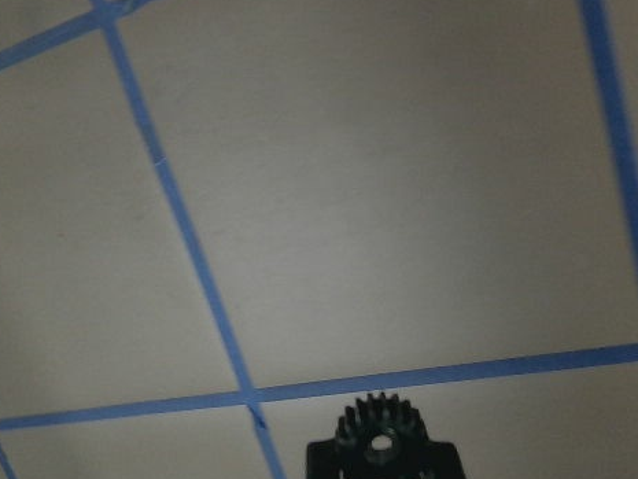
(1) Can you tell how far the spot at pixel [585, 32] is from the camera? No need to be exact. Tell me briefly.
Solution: Approximately 28cm.
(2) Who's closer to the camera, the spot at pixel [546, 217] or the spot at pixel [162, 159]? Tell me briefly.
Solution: The spot at pixel [546, 217] is nearer.
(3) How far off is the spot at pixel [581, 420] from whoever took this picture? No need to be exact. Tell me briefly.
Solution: It's about 33cm away.
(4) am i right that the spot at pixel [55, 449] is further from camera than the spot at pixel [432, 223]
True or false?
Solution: True.
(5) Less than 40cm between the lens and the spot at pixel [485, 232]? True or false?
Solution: True.
